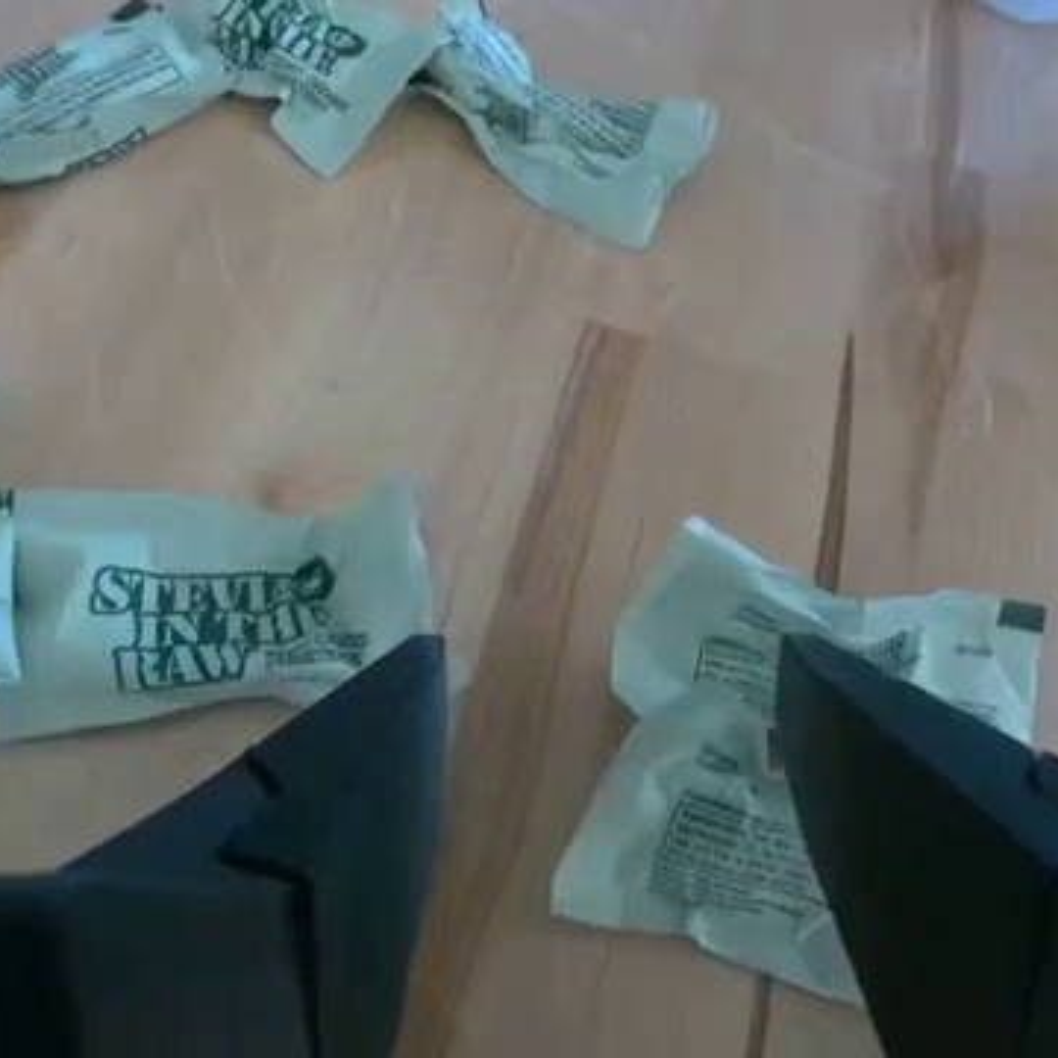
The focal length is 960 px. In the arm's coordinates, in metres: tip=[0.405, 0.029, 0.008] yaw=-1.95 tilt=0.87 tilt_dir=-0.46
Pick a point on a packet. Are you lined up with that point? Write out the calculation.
Packet: pixel (712, 836)
Where the gripper would land if lowered vertically: (627, 701)
Gap right in the image ≈ 0.010 m
Gap up in the image ≈ -0.015 m
Image right, in the arm's axes = (cos(yaw), sin(yaw)) = (cos(-1.95), sin(-1.95)) = (-0.370, -0.929)
Image up, in the arm's axes = (-sin(yaw), cos(yaw)) = (0.929, -0.370)
Move = gap right * image right + gap up * image up = 0.010 * (-0.370, -0.929) + (-0.015) * (0.929, -0.370) = (-0.018, -0.004) m
New position = tip + move = (0.405, 0.029) + (-0.018, -0.004) = (0.387, 0.025) m
Length of the move = sqrt((-0.018)^2 + (-0.004)^2) = 0.018 m
Lined up (within 0.02 m)? 0.018 < 0.02, so yes
